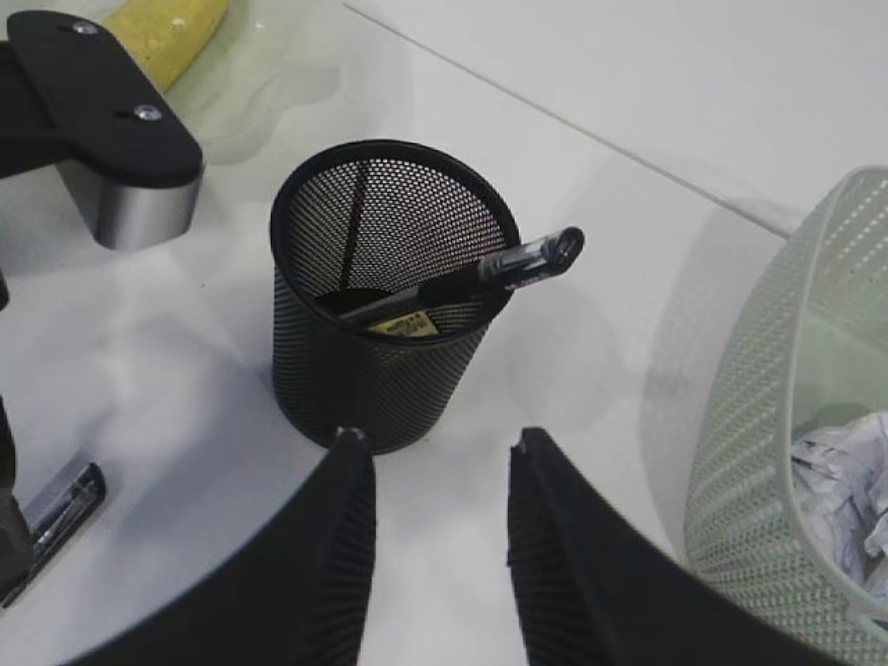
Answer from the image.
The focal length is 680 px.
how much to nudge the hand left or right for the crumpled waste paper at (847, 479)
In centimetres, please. Probably 17 centimetres right.
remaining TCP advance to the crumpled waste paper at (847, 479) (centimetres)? About 13 centimetres.
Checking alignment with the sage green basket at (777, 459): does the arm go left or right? Going by the photo, right.
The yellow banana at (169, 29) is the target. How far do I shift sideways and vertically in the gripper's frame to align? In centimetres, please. Go 13 centimetres left and 6 centimetres up.
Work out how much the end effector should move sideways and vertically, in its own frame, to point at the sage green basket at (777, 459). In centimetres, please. Go 11 centimetres right and 6 centimetres down.
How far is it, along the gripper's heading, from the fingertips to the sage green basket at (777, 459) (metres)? About 0.08 metres, forward only.
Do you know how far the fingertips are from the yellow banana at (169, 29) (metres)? Roughly 0.31 metres.
